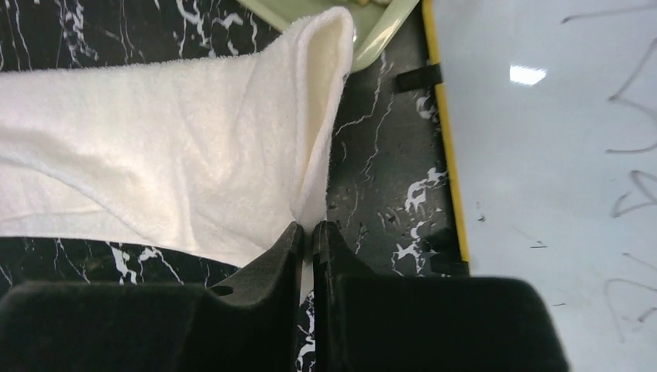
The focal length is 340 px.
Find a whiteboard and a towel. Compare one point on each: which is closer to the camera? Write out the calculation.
Whiteboard: pixel (548, 62), depth ≈ 18.6 cm
Towel: pixel (165, 155), depth ≈ 27.5 cm
Depths: 18.6 < 27.5
Closer to the camera: whiteboard
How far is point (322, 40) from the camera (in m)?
0.125
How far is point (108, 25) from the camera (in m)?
0.269
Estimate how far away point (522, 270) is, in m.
0.239
